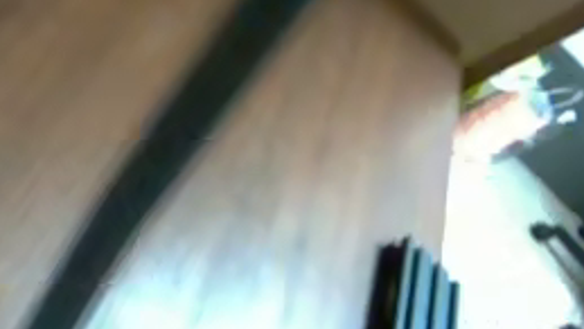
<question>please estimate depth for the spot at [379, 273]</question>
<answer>56 cm.</answer>
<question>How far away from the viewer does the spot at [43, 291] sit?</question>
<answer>36 cm.</answer>
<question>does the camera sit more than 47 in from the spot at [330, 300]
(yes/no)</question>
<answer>No.</answer>
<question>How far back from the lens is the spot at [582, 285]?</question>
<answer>277 cm.</answer>
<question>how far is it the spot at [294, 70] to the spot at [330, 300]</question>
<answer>19 cm.</answer>
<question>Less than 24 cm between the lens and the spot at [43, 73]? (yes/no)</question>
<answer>No.</answer>
